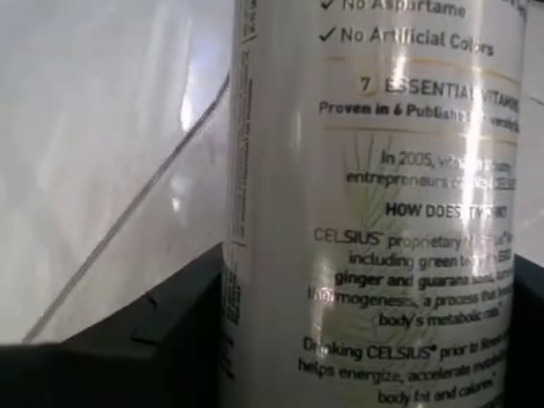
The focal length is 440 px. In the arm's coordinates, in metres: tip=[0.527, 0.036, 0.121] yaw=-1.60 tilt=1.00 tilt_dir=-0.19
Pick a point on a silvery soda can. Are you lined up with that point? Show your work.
Silvery soda can: pixel (384, 181)
Spot straight below the gripper: (352, 256)
Error right in the picture ≈ -0.012 m (measured parallel to the ground, though from here the point appears right of the landing spot)
Error up in the picture ≈ -0.012 m (measured parallel to the ground, though from here the point appears above the landing spot)
Picture right, in the arm's axes = (cos(yaw), sin(yaw)) = (cos(-1.60), sin(-1.60)) = (-0.029, -1.000)
Picture up, in the arm's axes = (-sin(yaw), cos(yaw)) = (1.000, -0.029)
Move = error right × picture right + error up × picture up = -0.012 × (-0.029, -1.000) + (-0.012) × (1.000, -0.029) = (-0.012, 0.012) m
Goal = tip + move = (0.527, 0.036) + (-0.012, 0.012) = (0.515, 0.048) m
Distance to move = √((-0.012)² + 0.012²) = 0.017 m
Lined up (within 0.02 m)? 0.017 < 0.02, so yes
